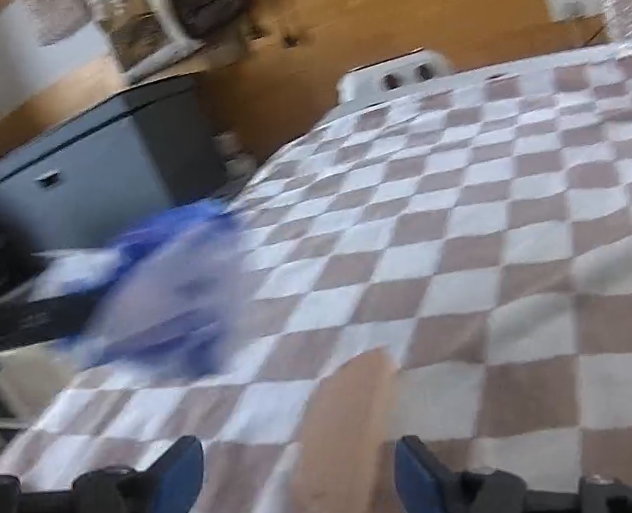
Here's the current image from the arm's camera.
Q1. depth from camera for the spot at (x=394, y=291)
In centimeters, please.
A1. 28.4

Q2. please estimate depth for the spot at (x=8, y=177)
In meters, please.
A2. 1.454

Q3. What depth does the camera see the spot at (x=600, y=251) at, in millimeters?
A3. 245

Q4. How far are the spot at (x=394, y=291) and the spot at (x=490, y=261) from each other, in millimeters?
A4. 54

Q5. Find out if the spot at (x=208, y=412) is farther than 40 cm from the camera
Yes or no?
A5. no

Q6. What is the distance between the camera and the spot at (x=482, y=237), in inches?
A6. 11.9

